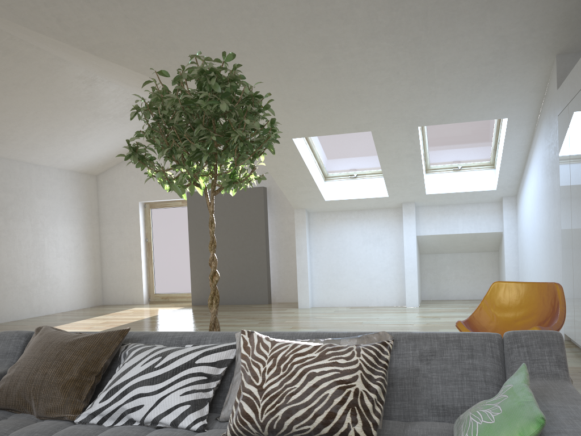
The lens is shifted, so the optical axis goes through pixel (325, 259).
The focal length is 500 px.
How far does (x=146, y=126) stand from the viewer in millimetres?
9529

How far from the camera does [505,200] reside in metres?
7.87

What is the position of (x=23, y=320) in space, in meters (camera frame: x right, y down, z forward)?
(-5.16, 1.04, 8.61)

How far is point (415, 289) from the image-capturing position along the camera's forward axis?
8247 mm

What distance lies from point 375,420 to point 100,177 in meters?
10.7

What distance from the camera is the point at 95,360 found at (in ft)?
6.72

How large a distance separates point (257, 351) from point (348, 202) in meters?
6.75

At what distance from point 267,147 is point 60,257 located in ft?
28.2

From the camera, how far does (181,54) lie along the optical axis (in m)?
5.26

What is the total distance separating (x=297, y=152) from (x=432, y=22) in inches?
108

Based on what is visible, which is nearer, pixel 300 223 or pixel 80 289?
pixel 300 223

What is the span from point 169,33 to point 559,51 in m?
3.85

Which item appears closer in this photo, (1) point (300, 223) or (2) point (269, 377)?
(2) point (269, 377)

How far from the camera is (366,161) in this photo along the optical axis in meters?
7.83

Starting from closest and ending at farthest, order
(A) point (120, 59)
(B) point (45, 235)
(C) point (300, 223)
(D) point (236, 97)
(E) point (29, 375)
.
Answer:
(E) point (29, 375) → (D) point (236, 97) → (A) point (120, 59) → (C) point (300, 223) → (B) point (45, 235)

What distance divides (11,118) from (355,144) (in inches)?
203

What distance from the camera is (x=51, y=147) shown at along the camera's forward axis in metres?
8.85

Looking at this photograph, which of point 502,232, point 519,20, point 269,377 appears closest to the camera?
point 269,377

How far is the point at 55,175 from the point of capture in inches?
379

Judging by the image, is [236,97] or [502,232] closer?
[236,97]

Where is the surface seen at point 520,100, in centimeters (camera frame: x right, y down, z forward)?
(220, -180, 569)

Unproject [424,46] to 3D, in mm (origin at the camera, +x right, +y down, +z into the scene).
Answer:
(978, -2107, 4985)

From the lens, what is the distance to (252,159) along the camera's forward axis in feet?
8.63
